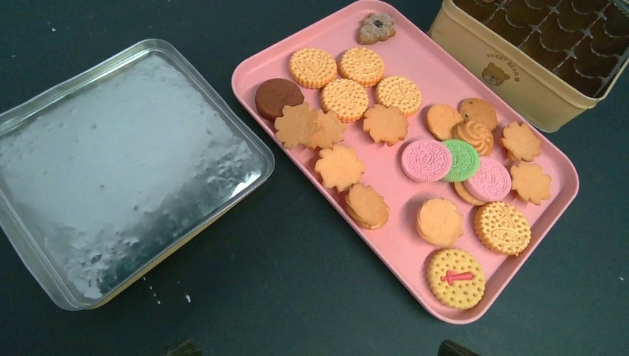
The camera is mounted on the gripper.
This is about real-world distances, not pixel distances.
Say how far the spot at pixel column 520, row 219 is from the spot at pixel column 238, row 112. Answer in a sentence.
It's about 27.3 cm.
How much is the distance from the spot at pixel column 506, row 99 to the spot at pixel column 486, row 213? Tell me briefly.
Roughly 14.8 cm in a straight line.
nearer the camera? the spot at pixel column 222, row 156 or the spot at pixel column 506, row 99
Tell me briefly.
The spot at pixel column 222, row 156.
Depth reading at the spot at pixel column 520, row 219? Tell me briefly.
Roughly 28.2 cm from the viewpoint.
